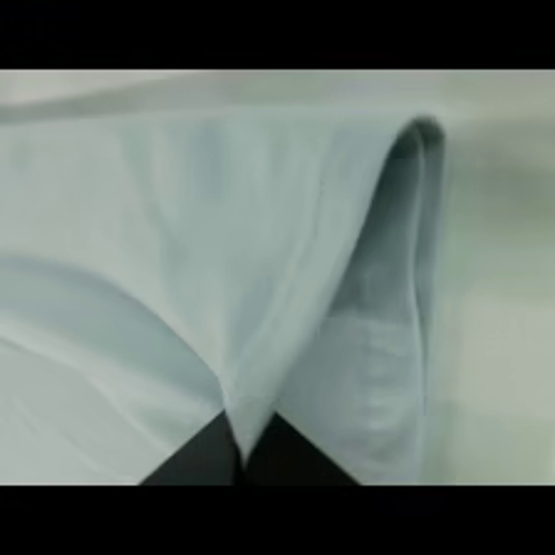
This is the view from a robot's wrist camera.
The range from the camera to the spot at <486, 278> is 181 millimetres.
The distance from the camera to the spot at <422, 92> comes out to 173 millimetres.
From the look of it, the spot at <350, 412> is 229 millimetres from the camera.
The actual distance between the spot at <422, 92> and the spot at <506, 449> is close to 123 millimetres.
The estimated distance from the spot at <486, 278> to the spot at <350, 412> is 78 millimetres.
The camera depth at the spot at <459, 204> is 178 millimetres.
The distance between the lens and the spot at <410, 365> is 208 millimetres.
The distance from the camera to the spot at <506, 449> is 198 millimetres.
